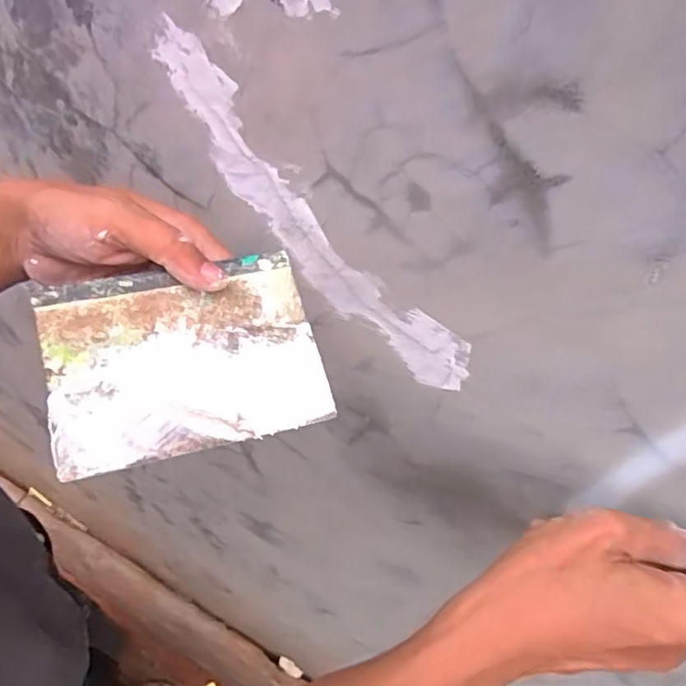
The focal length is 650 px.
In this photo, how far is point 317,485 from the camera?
54.4 cm

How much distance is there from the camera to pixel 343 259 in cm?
32.5

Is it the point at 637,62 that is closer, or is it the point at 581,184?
the point at 637,62

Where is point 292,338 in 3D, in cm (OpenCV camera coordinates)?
(-2.4, -0.2, 30.3)

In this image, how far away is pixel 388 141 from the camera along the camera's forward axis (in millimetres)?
262

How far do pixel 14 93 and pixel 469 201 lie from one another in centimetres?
27.8

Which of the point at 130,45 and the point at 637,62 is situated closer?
the point at 637,62

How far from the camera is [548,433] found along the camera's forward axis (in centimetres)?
33.5

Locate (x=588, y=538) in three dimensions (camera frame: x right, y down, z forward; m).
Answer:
(0.101, 0.081, 0.268)

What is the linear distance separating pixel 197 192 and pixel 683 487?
11.24 inches

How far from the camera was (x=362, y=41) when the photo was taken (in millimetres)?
234

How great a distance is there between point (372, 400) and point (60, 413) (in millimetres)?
193

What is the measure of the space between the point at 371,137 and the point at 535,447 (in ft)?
0.61

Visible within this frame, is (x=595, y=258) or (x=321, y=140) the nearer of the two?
(x=595, y=258)

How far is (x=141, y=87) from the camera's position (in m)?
0.31

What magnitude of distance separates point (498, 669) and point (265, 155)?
0.24 m

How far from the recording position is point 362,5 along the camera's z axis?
22.5 centimetres

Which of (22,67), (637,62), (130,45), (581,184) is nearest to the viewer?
(637,62)

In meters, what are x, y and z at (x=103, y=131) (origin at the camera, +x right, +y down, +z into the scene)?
(-0.132, -0.116, 0.355)

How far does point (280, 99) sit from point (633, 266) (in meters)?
0.16

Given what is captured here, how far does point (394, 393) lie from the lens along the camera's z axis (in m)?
0.38

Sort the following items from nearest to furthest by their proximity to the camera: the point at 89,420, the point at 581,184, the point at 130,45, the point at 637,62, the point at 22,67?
the point at 637,62
the point at 581,184
the point at 89,420
the point at 130,45
the point at 22,67

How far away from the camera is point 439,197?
0.27 m
